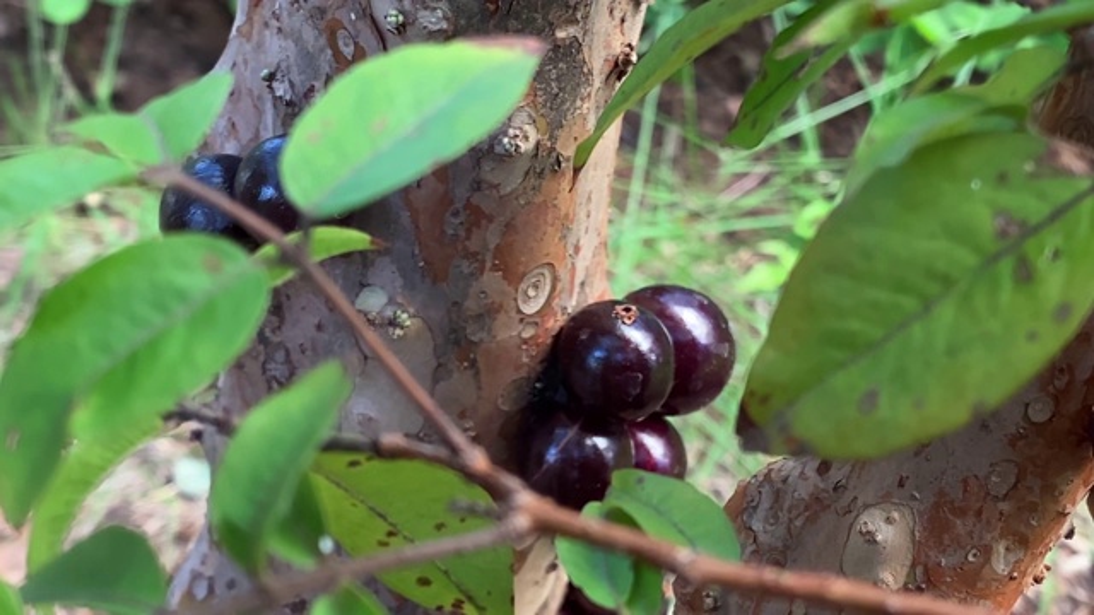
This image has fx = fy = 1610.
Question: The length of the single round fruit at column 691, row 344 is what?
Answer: 2.4 cm

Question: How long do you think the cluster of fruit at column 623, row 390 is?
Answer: 4.8 cm

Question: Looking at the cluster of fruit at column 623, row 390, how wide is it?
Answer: 3.3 cm

